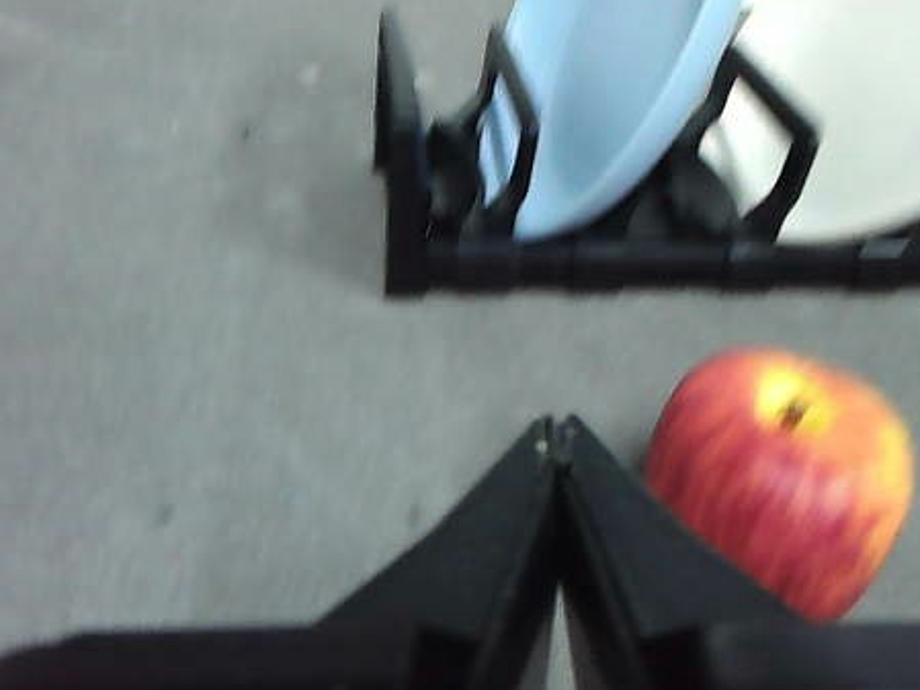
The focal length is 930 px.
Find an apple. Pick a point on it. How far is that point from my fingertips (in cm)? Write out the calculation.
Where the fingertips would meet: pixel (555, 447), depth ≈ 13.3 cm
Apple: pixel (783, 471), depth ≈ 24.1 cm
Forward = object depth - fingertip depth = 24.1 - 13.3 = 10.8 cm
Right of the fingertips ≈ 5.9 cm
Down from the fingertips ≈ 2.8 cm
Straight-line distance = √(forward² + right² + down²) = √(10.8² + 5.9² + 2.8²) = 12.6 cm
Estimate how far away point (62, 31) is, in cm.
55.4
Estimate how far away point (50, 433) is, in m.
0.30
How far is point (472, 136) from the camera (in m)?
0.46
